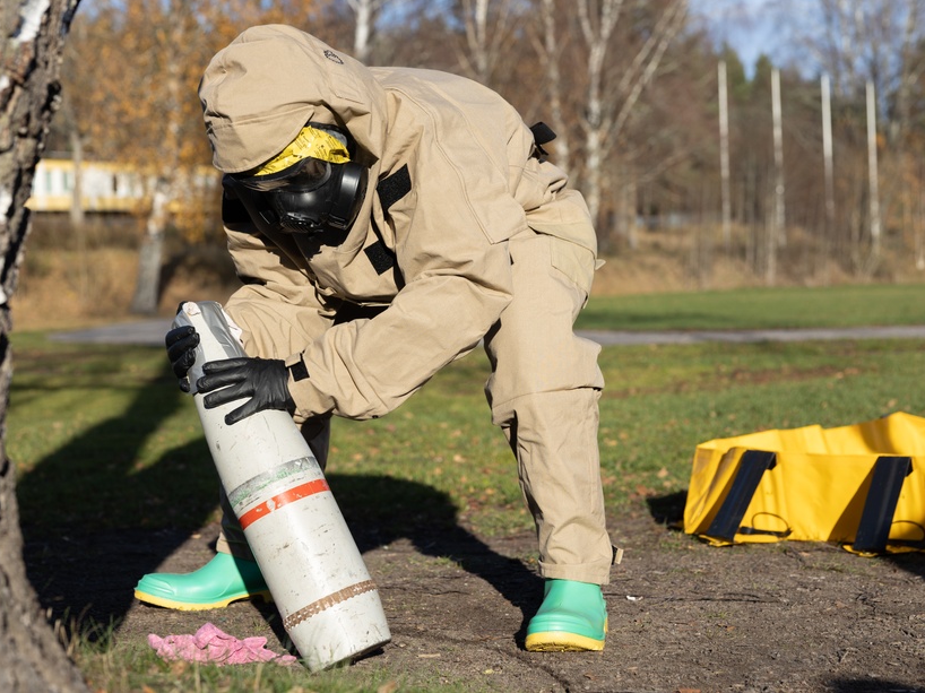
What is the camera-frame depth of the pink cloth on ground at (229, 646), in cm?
302.7
